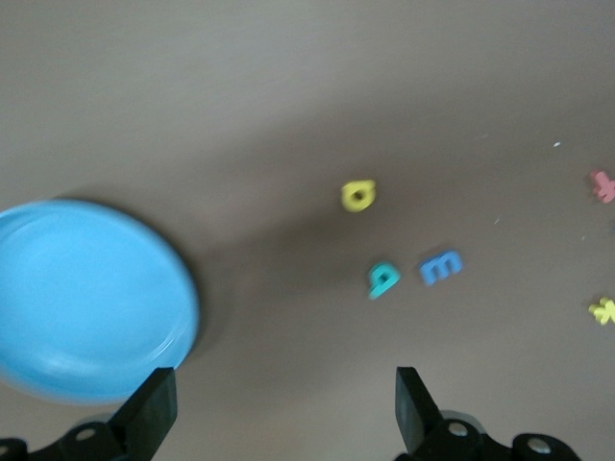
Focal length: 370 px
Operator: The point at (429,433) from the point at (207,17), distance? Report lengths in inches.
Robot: ~11.8 inches
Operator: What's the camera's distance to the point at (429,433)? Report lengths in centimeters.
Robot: ~11.0 centimeters
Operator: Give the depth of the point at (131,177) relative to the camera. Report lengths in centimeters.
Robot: ~31.1 centimeters
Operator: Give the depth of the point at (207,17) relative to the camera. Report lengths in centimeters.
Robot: ~27.6 centimeters
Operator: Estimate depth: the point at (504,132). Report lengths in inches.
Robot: ~12.8 inches
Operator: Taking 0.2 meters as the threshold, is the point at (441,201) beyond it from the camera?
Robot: Yes
